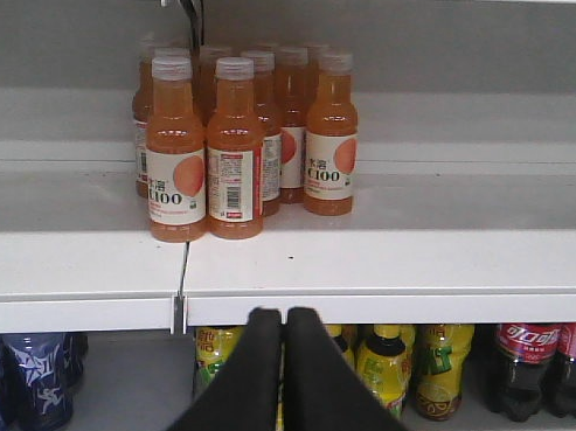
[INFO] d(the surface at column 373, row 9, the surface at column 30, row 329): 57.7 cm
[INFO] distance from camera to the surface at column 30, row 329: 52.9 cm
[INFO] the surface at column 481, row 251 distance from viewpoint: 65.1 cm
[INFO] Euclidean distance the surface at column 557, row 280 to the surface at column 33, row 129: 68.8 cm
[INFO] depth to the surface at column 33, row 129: 80.5 cm
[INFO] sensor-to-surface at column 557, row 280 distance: 59.7 cm
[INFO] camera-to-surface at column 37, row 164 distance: 81.9 cm
